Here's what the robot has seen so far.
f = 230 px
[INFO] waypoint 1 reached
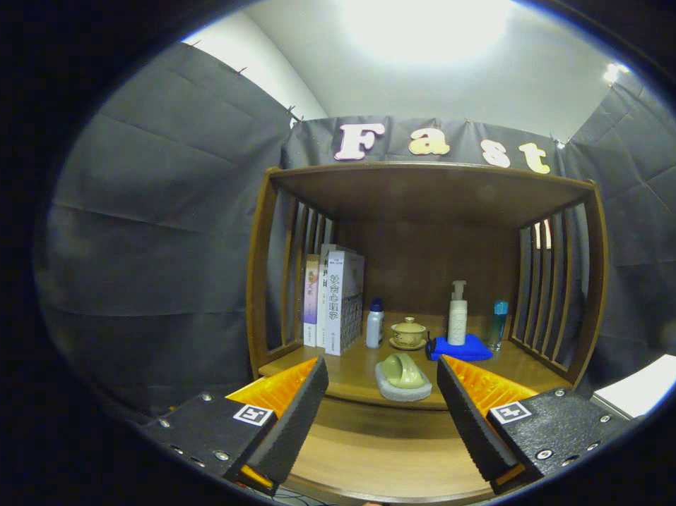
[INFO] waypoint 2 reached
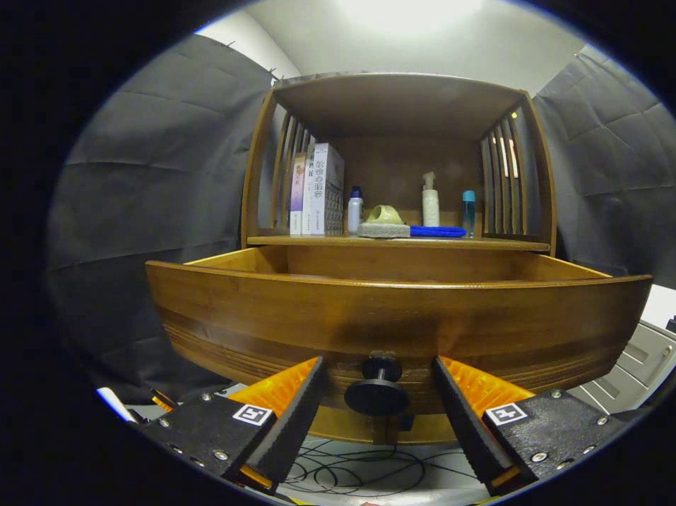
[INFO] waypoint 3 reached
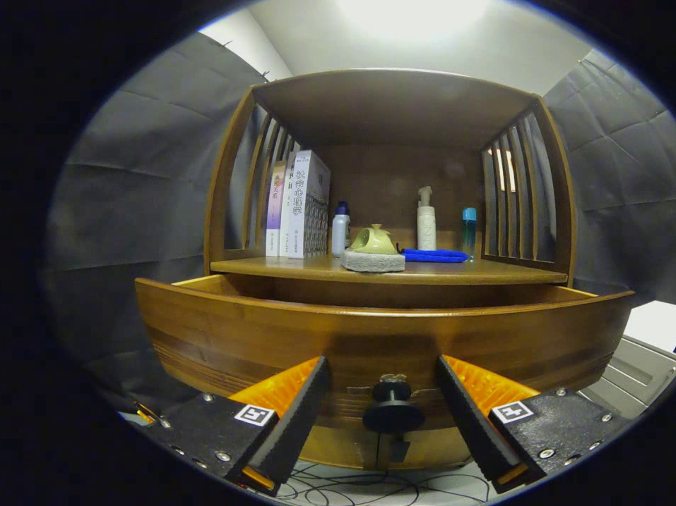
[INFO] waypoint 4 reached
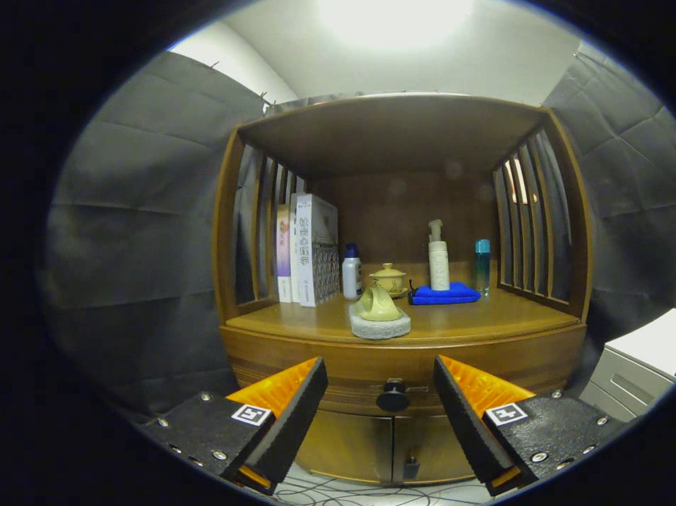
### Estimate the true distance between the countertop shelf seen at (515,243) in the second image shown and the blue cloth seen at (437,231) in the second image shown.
The distance is about 205 mm.

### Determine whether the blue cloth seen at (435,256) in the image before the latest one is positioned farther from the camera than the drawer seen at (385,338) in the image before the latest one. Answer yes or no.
yes

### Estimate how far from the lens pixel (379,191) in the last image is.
About 593 mm.

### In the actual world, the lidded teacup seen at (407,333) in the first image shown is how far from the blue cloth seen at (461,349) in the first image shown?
My estimate is 127 mm.

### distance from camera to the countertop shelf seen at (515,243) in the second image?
About 284 mm from the camera.

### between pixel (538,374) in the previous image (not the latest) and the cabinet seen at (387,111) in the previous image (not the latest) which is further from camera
The cabinet seen at (387,111) in the previous image (not the latest), I'd say.

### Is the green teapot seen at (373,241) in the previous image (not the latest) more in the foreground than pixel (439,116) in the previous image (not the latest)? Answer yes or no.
yes

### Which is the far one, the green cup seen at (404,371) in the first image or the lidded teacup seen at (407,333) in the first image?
The lidded teacup is deeper.

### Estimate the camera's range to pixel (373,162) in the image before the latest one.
It's roughly 588 mm from the lens.

